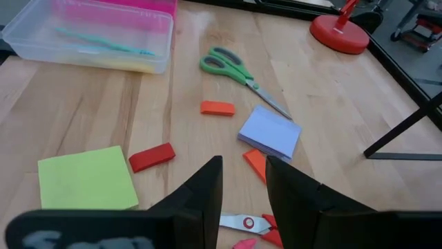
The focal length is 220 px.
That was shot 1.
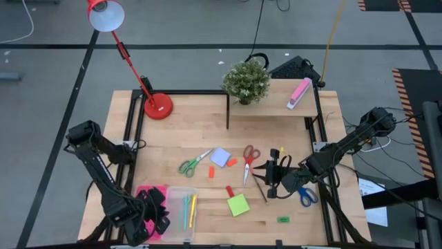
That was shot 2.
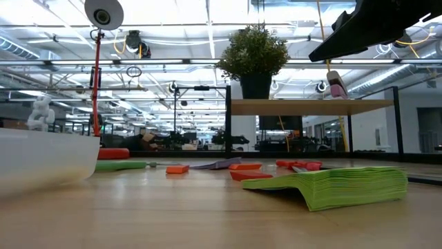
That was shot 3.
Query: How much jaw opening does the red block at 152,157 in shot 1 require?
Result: 2.2 cm
